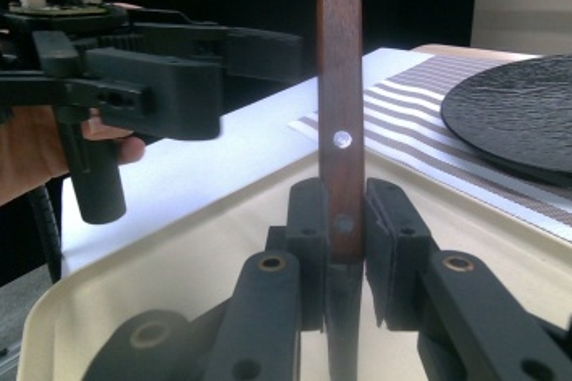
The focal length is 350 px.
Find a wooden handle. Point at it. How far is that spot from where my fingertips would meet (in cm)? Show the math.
Where the fingertips would meet: at (339, 207), depth ≈ 11.2 cm
Wooden handle: at (338, 21), depth ≈ 10.0 cm
Forward = object depth − fingertip depth = 10.0 − 11.2 = -1.2 cm
Right of the fingertips ≈ -0.1 cm
Down from the fingertips ≈ -5.4 cm
Distance = √(forward² + right² + down²) = √((-1.2)² + (-0.1)² + (-5.4)²) = 5.5 cm
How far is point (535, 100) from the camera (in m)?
0.315
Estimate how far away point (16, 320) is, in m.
1.211
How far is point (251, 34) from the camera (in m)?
0.180
